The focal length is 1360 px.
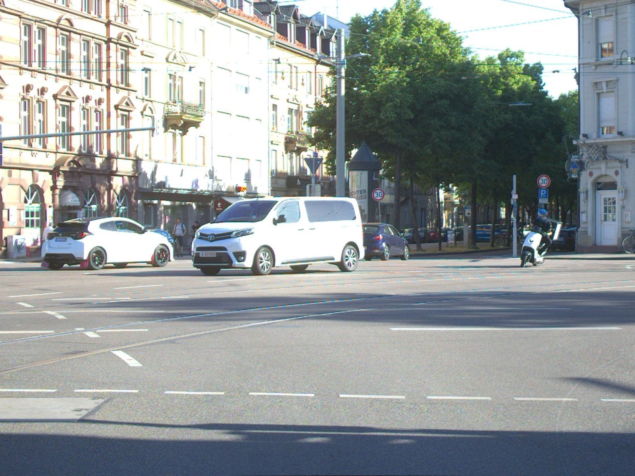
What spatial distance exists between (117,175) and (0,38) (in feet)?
43.0

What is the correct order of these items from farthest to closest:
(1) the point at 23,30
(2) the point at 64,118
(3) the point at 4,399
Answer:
(2) the point at 64,118, (1) the point at 23,30, (3) the point at 4,399

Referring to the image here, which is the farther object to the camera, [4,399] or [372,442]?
[4,399]

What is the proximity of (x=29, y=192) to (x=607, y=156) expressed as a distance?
26719mm

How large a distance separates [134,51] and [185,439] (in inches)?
2680

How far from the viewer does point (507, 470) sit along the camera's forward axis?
801 cm

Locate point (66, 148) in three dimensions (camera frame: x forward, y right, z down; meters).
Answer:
(68.04, -12.49, -4.41)

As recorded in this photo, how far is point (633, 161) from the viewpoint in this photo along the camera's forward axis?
5755 centimetres

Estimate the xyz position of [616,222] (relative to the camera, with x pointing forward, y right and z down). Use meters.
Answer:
(58.98, 12.99, -0.68)

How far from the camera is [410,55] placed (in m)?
67.9

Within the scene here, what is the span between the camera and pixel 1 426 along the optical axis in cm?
912

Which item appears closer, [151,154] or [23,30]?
[23,30]

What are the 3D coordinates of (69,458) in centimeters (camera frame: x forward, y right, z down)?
(811, -147, 130)

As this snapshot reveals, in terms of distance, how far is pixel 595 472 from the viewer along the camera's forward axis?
26.5ft

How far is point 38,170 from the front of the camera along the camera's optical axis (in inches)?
2571

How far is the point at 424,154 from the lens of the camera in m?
73.8

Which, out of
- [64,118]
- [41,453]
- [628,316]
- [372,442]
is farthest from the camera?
[64,118]

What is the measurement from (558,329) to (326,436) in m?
8.68

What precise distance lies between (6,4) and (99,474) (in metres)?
56.6

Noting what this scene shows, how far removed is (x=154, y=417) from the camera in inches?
382

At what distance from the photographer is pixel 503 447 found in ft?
28.8

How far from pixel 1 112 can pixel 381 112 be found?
744 inches

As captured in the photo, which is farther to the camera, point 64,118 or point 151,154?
point 151,154
